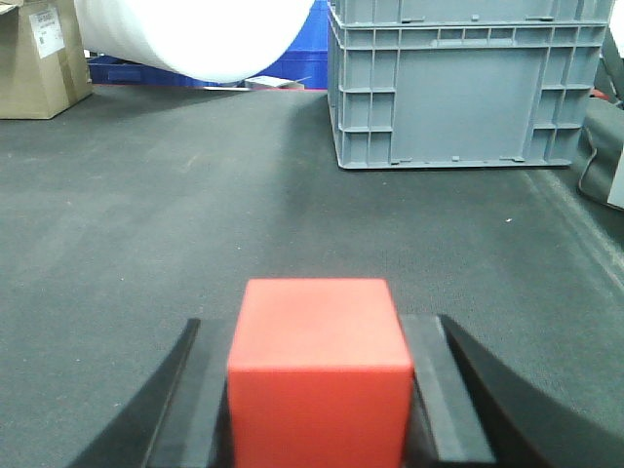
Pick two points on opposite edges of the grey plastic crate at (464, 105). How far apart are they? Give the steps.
Actual size ≈ 22.4 cm
Edges: (462, 166), (468, 27)
Apparent size = sqrt((468 - 462)^2 + (166 - 27)^2) = 139 px
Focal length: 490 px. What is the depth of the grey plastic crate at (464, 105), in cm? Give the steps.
Depth = focal length * actual size / apparent size = 490 * 22.4 / 139 = 79.0 cm
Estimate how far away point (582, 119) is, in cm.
79.7
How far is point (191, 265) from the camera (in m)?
0.593
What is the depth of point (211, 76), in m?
1.271
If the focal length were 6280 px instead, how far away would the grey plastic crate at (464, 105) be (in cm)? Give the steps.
Depth = focal length * actual size / apparent size = 6280 * 22.4 / 139 = 1012.0 cm
